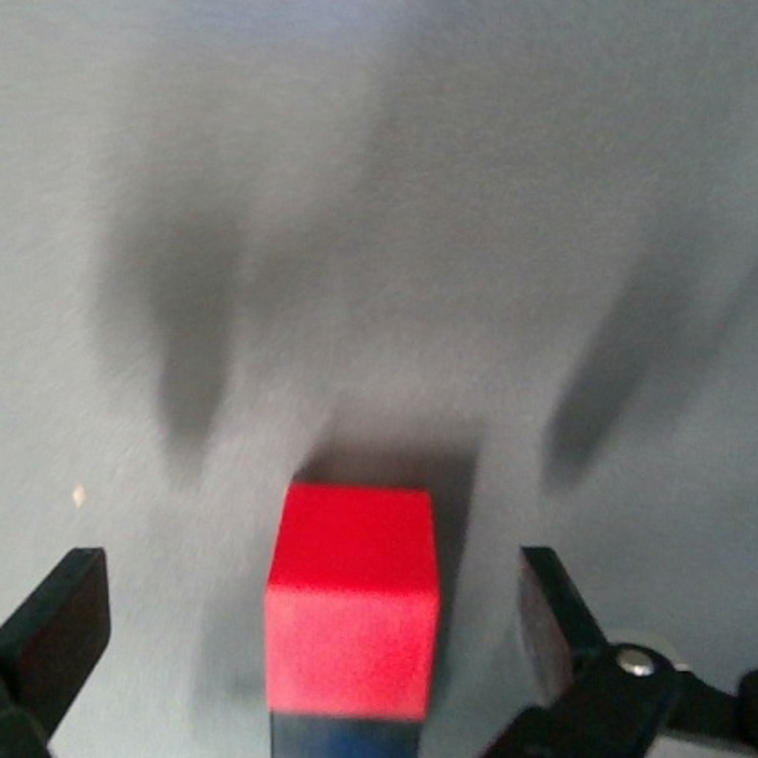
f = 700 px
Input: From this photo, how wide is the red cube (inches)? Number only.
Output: 1.3
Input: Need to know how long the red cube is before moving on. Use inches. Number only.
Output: 1.9
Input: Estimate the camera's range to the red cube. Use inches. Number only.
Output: 5.4
